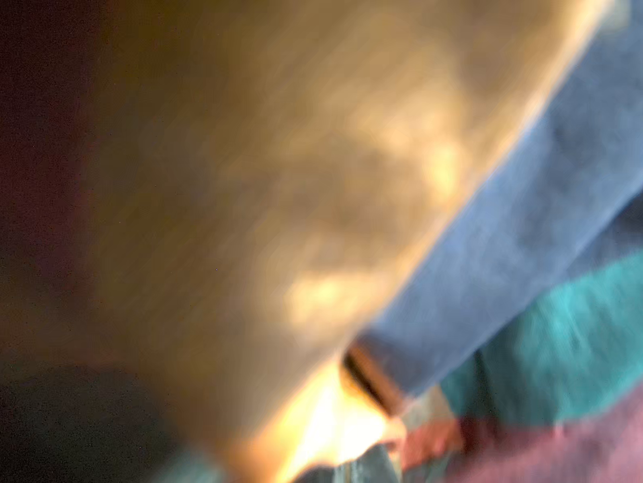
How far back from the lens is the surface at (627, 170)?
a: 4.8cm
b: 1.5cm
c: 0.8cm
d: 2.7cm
a
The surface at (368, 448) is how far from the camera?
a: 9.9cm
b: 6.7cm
b
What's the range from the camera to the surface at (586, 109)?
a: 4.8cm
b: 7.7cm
a
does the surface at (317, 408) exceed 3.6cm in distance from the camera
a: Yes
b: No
a
